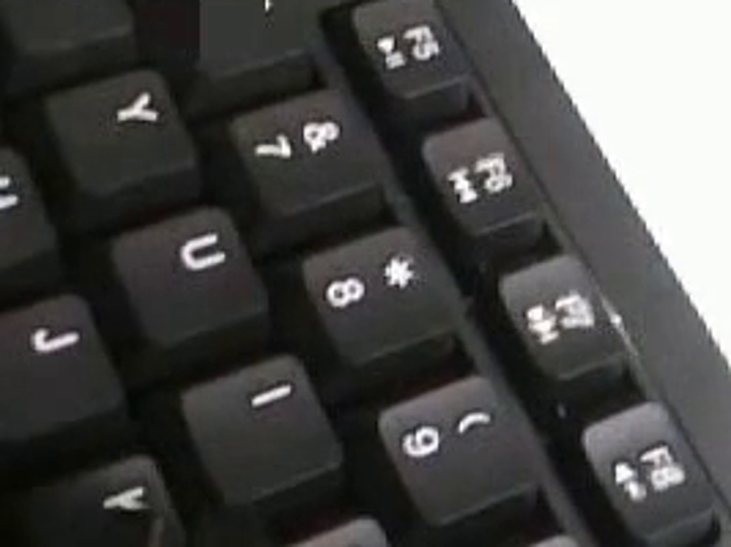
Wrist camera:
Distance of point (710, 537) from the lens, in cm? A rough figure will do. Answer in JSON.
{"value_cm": 15}
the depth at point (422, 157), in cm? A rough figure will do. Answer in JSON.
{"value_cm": 16}
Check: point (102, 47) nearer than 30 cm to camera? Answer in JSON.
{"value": true}
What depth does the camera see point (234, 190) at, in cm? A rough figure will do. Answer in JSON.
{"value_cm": 15}
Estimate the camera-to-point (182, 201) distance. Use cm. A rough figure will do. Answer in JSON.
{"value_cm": 15}
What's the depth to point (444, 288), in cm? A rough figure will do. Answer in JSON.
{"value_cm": 16}
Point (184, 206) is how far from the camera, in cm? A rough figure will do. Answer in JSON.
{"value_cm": 15}
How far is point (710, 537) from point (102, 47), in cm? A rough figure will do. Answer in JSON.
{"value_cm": 9}
